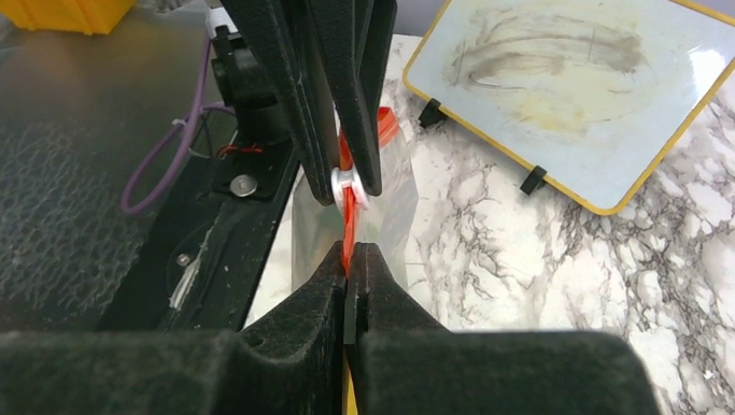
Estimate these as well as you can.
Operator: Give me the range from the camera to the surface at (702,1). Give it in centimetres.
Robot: about 61.8 cm
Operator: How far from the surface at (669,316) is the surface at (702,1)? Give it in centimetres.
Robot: about 47.1 cm
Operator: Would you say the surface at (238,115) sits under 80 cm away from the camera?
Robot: yes
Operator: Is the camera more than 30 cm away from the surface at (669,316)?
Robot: yes
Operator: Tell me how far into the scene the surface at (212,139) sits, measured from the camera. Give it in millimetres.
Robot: about 560 mm
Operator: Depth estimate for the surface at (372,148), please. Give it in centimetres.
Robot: about 14.7 cm
